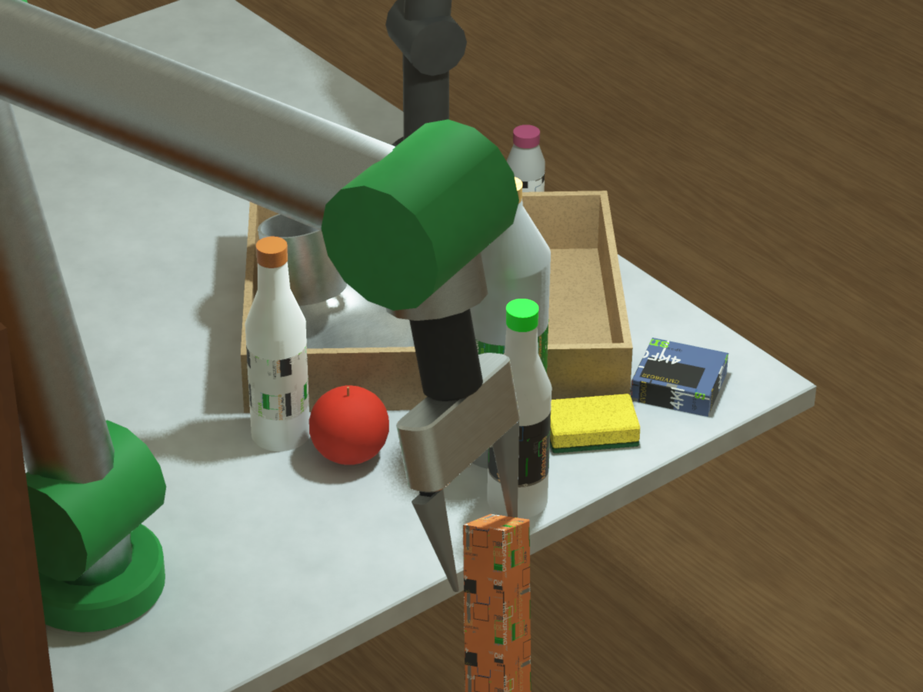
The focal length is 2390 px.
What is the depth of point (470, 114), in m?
4.309
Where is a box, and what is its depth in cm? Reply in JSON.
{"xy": [679, 377], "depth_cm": 248.2}
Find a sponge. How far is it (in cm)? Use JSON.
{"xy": [594, 424], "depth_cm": 242.2}
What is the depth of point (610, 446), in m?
2.427
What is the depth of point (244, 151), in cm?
181.9
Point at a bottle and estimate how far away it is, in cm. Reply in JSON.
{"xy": [277, 355], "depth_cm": 235.3}
